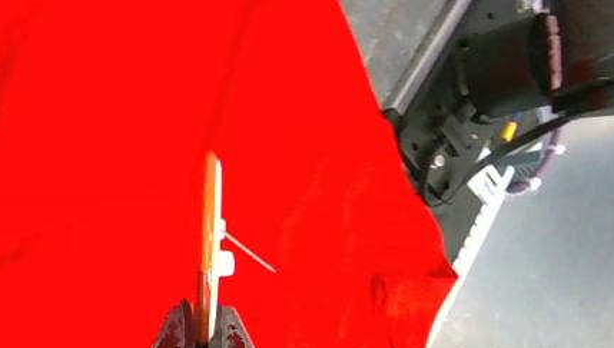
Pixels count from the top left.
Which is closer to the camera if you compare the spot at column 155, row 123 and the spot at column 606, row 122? the spot at column 155, row 123
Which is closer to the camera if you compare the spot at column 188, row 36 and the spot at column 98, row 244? the spot at column 98, row 244
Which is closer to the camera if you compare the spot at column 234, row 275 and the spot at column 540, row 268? the spot at column 234, row 275
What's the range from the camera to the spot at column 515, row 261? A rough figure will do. approx. 51 centimeters
